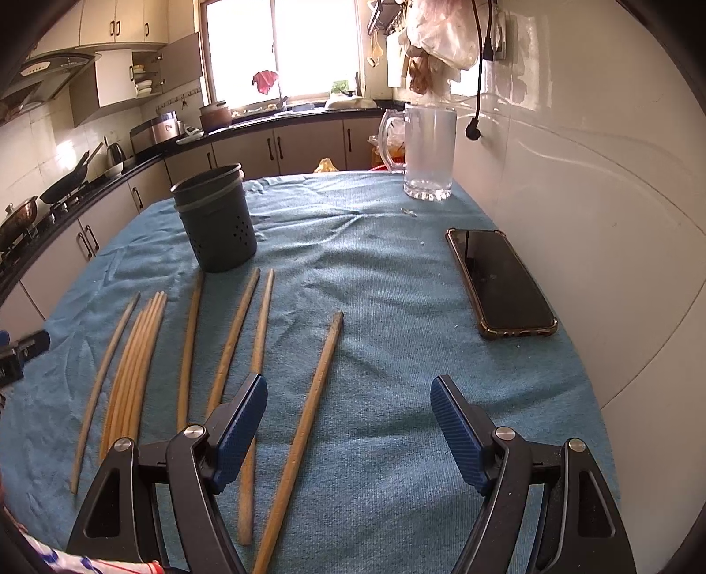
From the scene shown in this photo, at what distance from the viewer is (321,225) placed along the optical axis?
333mm

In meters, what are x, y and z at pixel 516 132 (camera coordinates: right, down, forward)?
(0.314, -0.322, 0.356)

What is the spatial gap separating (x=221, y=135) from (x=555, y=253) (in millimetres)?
1563

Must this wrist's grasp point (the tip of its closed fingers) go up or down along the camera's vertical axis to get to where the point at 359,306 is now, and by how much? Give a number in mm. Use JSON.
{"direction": "up", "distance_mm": 35}

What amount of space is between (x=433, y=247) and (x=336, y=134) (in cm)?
123.3

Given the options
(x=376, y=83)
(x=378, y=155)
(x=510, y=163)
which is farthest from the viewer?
(x=376, y=83)

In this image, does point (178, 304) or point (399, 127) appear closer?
point (178, 304)

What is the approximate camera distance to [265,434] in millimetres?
152

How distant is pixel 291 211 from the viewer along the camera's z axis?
37.1 centimetres

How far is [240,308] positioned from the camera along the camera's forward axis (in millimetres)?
227

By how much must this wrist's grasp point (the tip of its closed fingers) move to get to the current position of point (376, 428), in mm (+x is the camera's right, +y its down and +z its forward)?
(16, 38, 24)

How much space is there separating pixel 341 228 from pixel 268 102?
192.0 cm

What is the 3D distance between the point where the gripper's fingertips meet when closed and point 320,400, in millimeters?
51

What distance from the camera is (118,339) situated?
8.23 inches

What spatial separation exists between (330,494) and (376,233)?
272 millimetres

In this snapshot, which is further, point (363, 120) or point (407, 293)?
point (363, 120)

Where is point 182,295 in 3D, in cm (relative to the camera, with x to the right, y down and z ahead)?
(-17.9, -1.1, 25.3)

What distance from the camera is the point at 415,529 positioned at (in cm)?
10.3

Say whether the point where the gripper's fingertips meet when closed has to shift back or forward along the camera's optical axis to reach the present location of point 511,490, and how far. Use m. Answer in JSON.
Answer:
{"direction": "back", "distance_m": 0.081}

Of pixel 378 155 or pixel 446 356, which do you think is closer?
pixel 446 356

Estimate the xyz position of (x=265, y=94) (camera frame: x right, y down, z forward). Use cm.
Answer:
(-52.9, -134.5, 128.4)

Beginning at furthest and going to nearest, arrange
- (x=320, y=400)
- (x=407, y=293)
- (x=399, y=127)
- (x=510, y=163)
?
(x=399, y=127) > (x=510, y=163) > (x=407, y=293) > (x=320, y=400)

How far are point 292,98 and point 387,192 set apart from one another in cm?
173.1

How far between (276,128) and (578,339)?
1.49 meters

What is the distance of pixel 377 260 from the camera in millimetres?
275

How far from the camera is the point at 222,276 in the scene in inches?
10.73

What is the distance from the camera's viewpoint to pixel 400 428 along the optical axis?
0.497 ft
